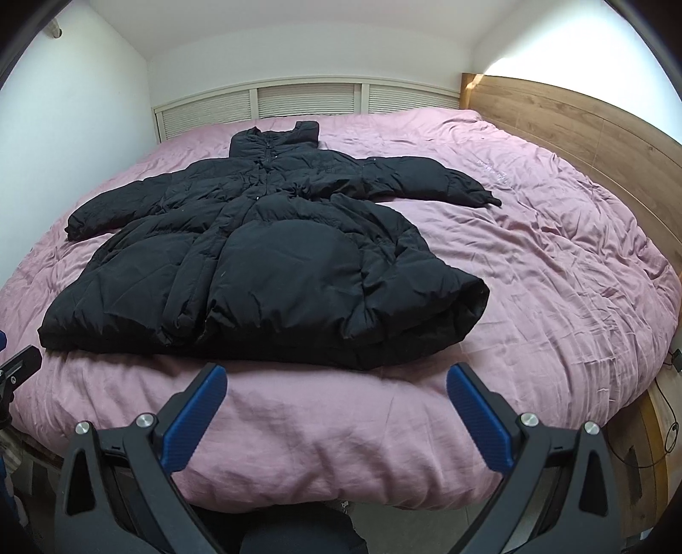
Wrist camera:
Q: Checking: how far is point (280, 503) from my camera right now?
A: 16 cm.
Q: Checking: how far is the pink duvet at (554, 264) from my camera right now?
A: 35 cm.
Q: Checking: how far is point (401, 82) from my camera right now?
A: 127 cm.
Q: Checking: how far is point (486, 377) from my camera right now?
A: 23 cm.
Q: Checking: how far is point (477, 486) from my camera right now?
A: 16 cm.
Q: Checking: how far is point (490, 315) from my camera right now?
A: 30 cm.
